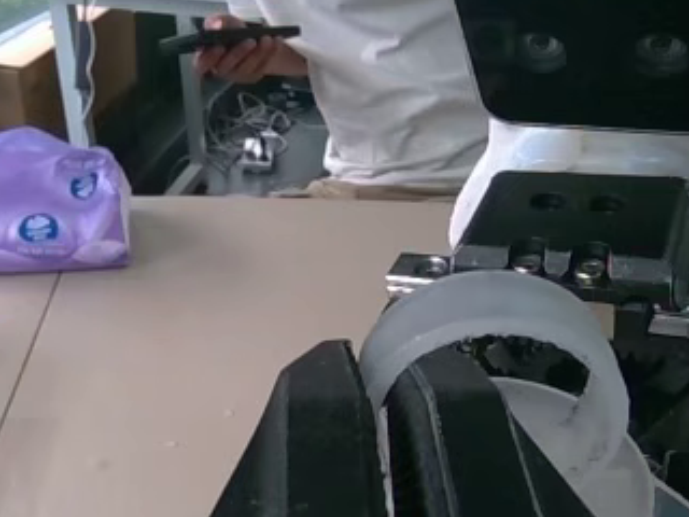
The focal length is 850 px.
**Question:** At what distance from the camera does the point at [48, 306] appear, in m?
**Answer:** roughly 0.533 m

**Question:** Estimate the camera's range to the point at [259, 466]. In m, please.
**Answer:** roughly 0.071 m

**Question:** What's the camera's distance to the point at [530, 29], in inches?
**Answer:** roughly 5.1 in

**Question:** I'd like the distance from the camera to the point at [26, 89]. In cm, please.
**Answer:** roughly 125.0 cm

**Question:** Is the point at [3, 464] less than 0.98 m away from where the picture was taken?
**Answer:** yes

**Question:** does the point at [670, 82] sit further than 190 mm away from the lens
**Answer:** no

